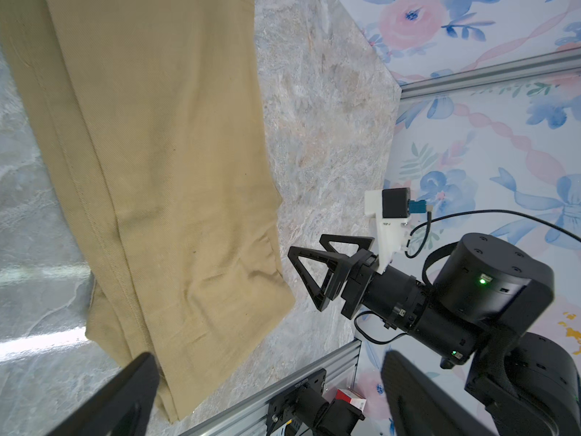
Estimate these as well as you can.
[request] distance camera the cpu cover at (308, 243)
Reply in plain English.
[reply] I'd need a view that shows the cpu cover, and this one doesn't.
[request] Locate the cloth and estimate the distance from the camera (centimetres).
[reply] (153, 169), 26.1cm
